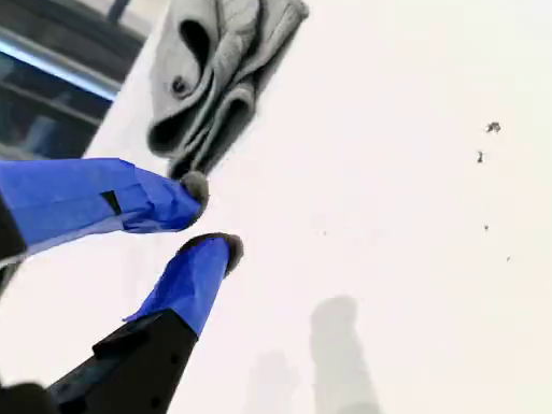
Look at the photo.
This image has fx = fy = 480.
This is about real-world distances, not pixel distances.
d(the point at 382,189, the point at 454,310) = 4.8 centimetres
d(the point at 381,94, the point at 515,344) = 10.0 centimetres
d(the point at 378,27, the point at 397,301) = 11.3 centimetres
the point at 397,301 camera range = 14.3 centimetres
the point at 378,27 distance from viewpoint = 19.6 centimetres
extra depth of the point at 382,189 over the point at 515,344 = 4.9 centimetres
